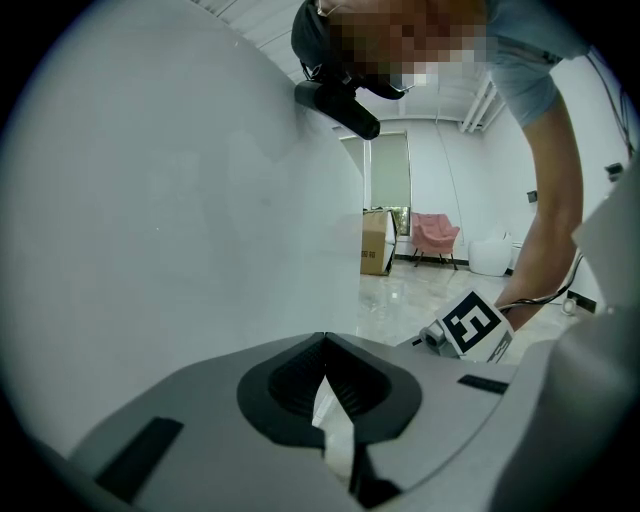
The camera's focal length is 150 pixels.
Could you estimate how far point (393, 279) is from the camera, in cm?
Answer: Depth: 130.5 centimeters.
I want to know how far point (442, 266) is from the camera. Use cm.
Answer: Its depth is about 187.5 centimeters.
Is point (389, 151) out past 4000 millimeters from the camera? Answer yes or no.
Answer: No.
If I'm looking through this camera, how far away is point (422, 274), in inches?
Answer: Somewhere near 57.5 inches.
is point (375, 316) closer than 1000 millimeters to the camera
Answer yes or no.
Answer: Yes.
